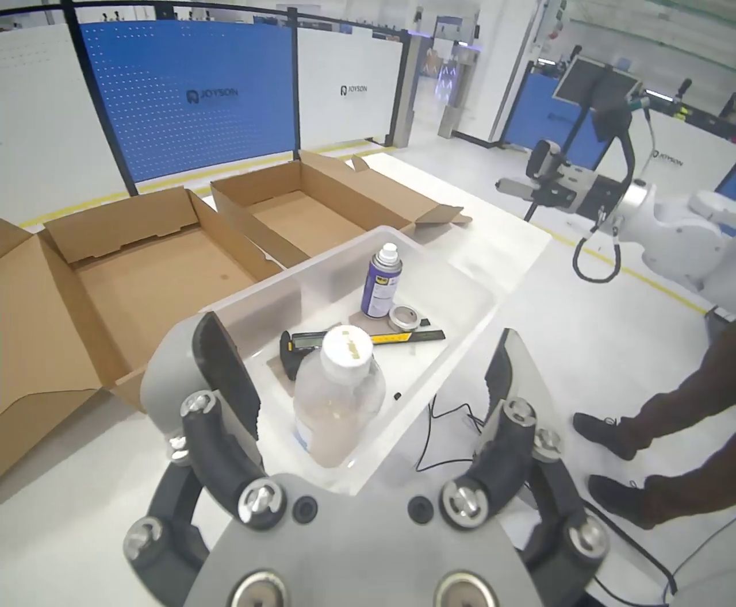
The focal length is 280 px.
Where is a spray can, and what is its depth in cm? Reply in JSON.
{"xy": [380, 283], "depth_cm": 36.4}
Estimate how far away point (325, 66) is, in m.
2.417
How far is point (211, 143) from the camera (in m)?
2.174
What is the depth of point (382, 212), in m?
0.531
